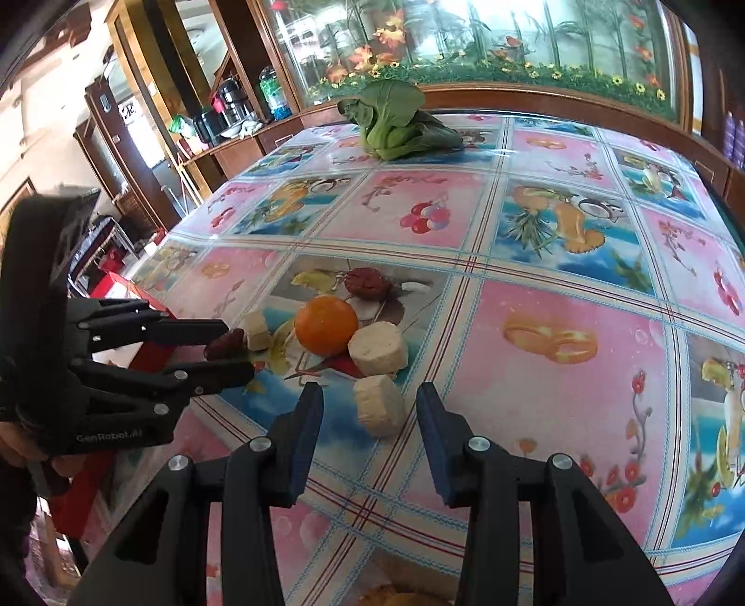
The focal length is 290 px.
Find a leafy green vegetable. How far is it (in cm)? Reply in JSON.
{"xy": [394, 129], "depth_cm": 28.2}
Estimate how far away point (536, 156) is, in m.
0.247
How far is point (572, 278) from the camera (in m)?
0.143
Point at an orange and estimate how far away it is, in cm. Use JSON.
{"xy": [327, 322], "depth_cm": 14.0}
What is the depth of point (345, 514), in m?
0.101
